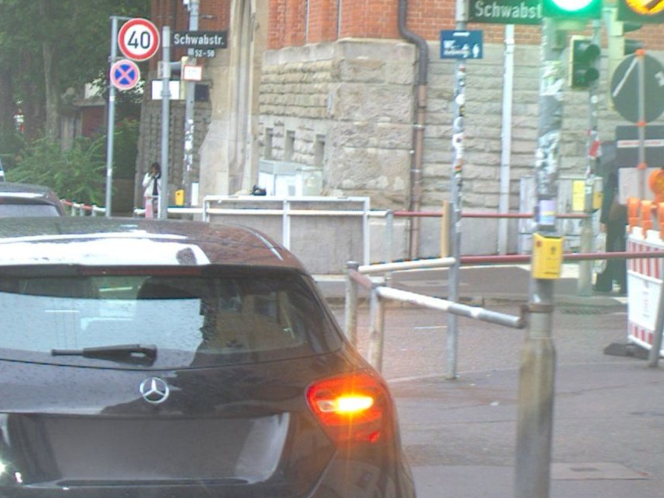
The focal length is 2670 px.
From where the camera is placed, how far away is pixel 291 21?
4796 centimetres

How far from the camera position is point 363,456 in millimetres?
7722

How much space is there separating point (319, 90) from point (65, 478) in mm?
35899

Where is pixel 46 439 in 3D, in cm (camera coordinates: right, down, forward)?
(-80, 53, 749)

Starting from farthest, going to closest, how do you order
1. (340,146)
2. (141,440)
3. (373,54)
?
(340,146) > (373,54) > (141,440)

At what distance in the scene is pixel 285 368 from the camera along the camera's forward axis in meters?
7.67

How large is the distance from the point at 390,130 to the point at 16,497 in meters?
30.4

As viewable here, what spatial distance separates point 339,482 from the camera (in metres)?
7.70

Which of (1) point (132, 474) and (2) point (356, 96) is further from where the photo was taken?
(2) point (356, 96)

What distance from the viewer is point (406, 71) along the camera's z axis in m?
37.8

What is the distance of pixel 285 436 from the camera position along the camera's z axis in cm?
760

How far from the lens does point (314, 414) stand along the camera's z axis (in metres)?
7.60

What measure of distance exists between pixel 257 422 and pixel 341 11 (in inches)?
1350

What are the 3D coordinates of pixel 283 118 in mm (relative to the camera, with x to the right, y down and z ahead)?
(-867, -2341, 48155)

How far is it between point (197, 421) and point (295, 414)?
0.28 meters

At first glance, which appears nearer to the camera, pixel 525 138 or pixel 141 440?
pixel 141 440

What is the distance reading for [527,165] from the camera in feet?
124

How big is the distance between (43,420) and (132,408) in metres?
0.26

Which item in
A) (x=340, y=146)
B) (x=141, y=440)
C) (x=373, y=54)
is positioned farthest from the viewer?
(x=340, y=146)

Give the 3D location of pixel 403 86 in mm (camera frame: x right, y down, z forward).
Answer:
(1009, -2287, 37860)

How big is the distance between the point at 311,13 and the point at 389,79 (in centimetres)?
1029

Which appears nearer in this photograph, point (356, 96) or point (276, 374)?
point (276, 374)

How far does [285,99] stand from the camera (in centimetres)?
4804
